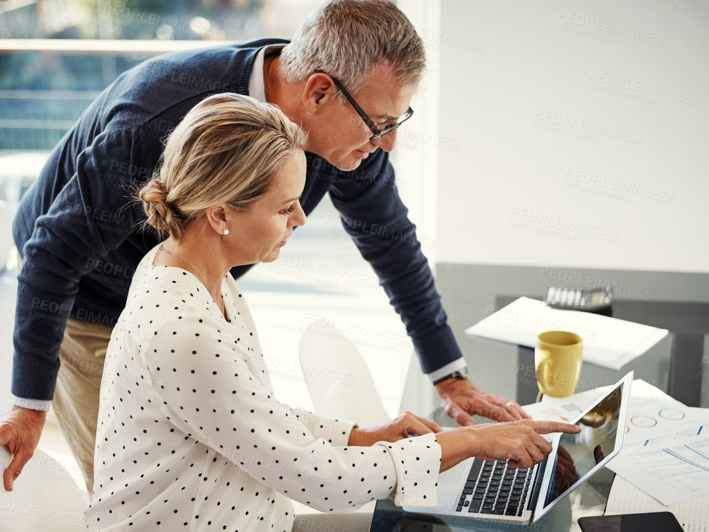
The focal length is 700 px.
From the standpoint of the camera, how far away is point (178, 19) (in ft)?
10.2

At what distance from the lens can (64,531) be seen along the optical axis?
120cm

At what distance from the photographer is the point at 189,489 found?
40.9 inches

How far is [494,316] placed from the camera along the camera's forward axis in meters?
1.80

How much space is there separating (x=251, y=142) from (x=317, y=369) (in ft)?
2.16

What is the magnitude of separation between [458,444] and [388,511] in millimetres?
152

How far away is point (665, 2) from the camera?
2429 mm

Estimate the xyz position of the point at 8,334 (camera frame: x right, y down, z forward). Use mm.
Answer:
(-1183, 234, 2396)

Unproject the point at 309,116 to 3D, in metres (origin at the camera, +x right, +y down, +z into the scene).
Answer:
(-0.09, -0.29, 1.34)

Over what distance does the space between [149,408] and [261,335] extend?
2.51 m

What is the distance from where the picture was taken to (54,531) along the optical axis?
1179mm

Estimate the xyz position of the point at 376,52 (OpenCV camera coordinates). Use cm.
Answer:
(4, -38, 125)

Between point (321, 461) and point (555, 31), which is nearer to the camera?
point (321, 461)

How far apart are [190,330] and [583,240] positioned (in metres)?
2.08

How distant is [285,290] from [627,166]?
1.80m

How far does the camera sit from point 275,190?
105 centimetres

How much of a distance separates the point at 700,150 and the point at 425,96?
1032 millimetres

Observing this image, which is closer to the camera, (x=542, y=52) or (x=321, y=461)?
(x=321, y=461)

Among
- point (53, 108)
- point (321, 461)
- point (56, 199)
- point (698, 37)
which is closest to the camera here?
point (321, 461)

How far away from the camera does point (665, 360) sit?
1547mm

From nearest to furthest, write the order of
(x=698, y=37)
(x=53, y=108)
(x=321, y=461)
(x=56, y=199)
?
1. (x=321, y=461)
2. (x=56, y=199)
3. (x=698, y=37)
4. (x=53, y=108)

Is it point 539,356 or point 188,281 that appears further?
point 539,356

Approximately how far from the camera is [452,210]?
2.77m
